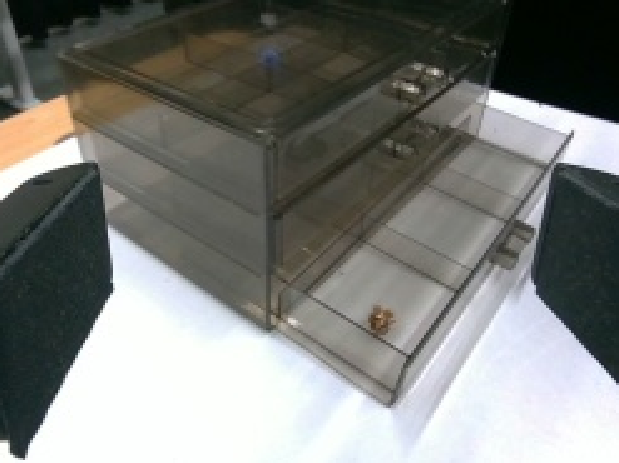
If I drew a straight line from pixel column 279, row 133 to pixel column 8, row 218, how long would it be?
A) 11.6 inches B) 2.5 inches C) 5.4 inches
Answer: C)
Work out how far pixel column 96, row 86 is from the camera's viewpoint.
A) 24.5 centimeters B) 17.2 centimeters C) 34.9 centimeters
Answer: A)
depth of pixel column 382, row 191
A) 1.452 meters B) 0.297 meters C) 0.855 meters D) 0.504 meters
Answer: B)
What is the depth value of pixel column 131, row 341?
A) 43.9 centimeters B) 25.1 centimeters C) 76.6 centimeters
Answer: B)
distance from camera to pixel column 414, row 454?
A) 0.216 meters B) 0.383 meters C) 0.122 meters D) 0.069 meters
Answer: A)
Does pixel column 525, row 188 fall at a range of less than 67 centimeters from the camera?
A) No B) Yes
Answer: B)
